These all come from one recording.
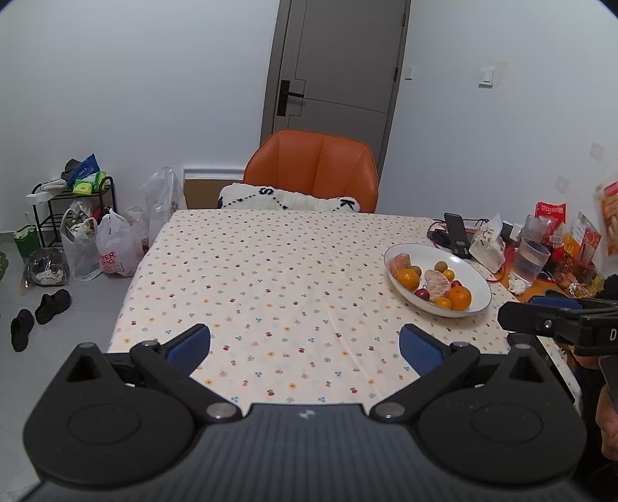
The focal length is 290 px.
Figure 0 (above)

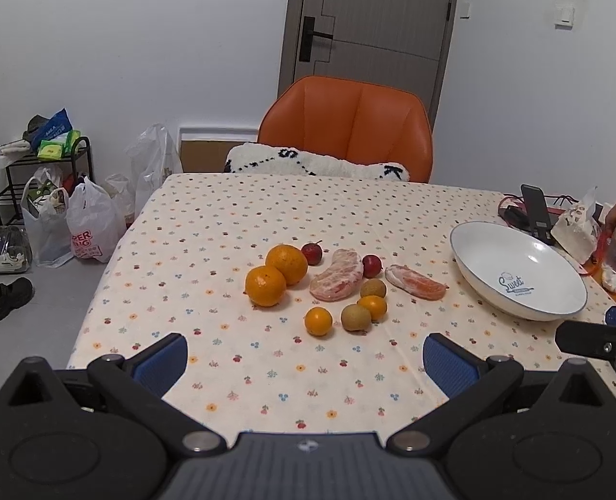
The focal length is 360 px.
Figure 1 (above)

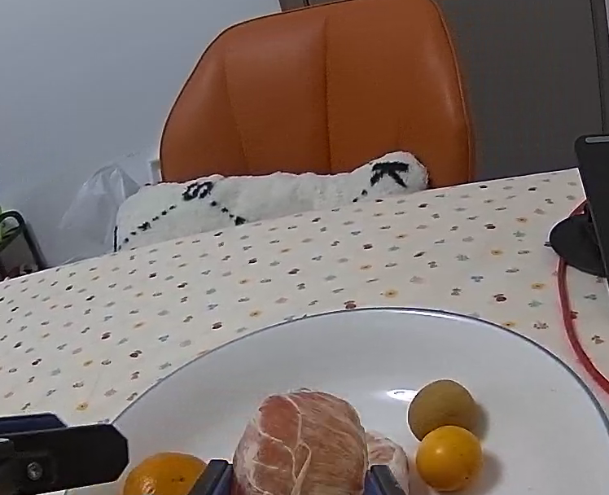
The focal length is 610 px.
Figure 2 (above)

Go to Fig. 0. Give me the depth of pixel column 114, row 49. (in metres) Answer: Roughly 1.13 meters.
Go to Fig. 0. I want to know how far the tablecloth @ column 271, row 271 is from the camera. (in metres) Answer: Roughly 0.47 meters.
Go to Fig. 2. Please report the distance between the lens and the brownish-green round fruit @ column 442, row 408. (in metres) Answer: Roughly 0.23 meters.
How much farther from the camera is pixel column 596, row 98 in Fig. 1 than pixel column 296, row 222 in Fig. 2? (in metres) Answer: 0.30 meters.
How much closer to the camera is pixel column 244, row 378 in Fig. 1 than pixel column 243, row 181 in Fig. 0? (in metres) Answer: 0.71 meters.
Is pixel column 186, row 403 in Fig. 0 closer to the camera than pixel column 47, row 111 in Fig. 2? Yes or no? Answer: Yes.
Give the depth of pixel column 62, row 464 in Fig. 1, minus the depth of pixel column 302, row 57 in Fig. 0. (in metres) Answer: -1.43 meters.
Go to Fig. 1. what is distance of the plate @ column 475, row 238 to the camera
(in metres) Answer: Roughly 0.47 meters.
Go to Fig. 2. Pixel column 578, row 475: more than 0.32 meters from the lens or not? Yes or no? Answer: No.
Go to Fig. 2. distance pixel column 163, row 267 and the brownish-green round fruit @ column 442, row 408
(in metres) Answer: Roughly 0.32 meters.
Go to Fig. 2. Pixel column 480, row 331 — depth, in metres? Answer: Roughly 0.25 meters.
